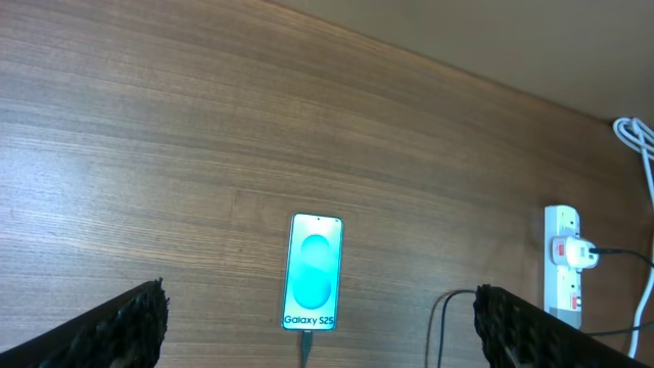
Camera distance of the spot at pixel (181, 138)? 16.3 inches
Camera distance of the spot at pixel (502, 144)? 23.1 inches
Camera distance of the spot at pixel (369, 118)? 20.0 inches
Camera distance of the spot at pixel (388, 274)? 18.6 inches
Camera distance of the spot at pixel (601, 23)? 17.6 inches
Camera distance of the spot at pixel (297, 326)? 16.3 inches
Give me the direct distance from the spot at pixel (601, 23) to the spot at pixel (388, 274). 17.8 inches
